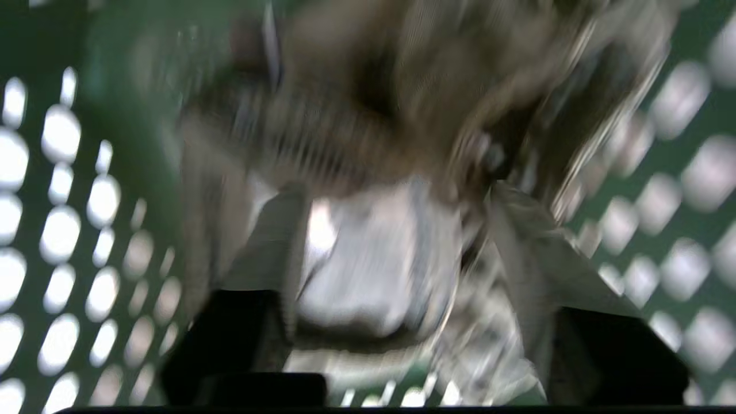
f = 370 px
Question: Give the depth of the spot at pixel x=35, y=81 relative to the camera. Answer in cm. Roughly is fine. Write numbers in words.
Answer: Twenty-one centimetres.

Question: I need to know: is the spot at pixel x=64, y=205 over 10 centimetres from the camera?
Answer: Yes.

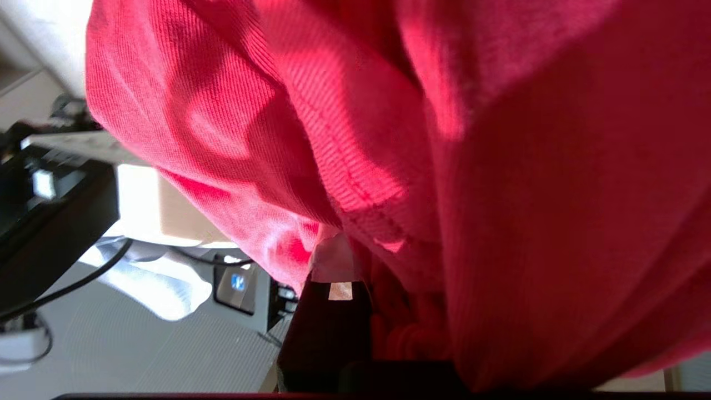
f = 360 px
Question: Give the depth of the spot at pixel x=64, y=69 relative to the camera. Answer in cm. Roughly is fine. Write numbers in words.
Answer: One hundred twenty-seven centimetres.

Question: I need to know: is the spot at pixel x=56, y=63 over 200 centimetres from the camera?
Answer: No.

